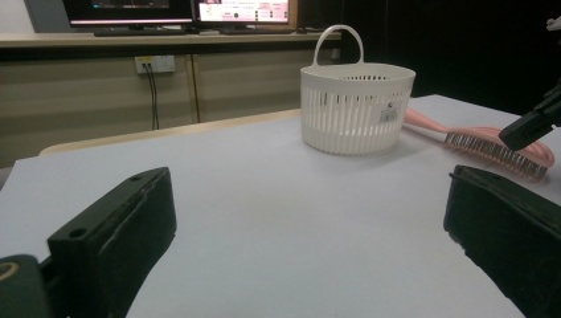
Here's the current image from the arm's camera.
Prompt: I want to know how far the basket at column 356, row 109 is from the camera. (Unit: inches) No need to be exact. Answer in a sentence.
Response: From the viewpoint of this photo, the basket at column 356, row 109 is 14 inches away.

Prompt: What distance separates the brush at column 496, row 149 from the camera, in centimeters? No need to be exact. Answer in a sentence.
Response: The camera is separated from the brush at column 496, row 149 by 35 centimeters.

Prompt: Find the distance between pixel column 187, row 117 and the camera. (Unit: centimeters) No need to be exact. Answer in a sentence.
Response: Pixel column 187, row 117 is at a depth of 150 centimeters.

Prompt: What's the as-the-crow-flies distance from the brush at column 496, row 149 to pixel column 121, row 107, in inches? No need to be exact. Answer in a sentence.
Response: The brush at column 496, row 149 and pixel column 121, row 107 sit about 56 inches from each other.

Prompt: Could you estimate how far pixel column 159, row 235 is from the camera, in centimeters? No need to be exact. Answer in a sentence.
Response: Seen from the camera, pixel column 159, row 235 lies at a depth of 8 centimeters.

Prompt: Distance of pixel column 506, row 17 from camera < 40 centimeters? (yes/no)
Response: no

